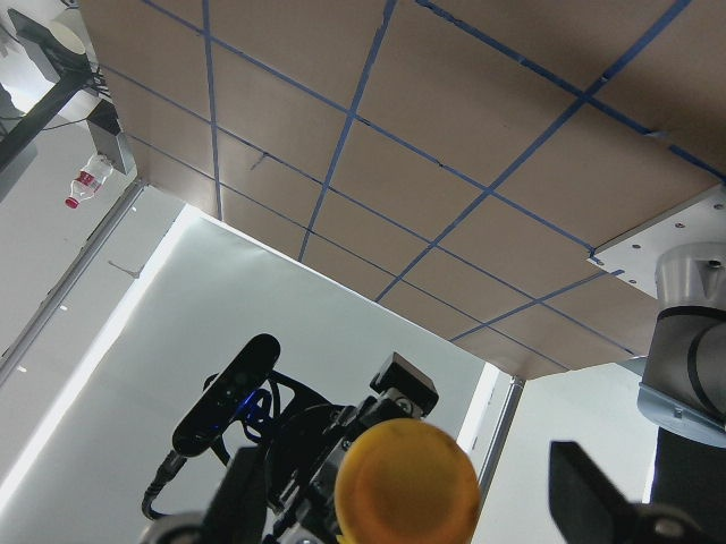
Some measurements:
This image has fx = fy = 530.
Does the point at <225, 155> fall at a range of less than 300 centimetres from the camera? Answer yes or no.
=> yes
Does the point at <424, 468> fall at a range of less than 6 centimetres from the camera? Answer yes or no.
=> no
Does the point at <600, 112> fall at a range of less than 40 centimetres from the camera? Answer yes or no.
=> no
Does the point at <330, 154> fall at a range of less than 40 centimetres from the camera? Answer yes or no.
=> no
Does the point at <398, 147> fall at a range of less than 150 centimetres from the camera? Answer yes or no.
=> yes
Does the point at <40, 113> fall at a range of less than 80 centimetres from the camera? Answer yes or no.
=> no
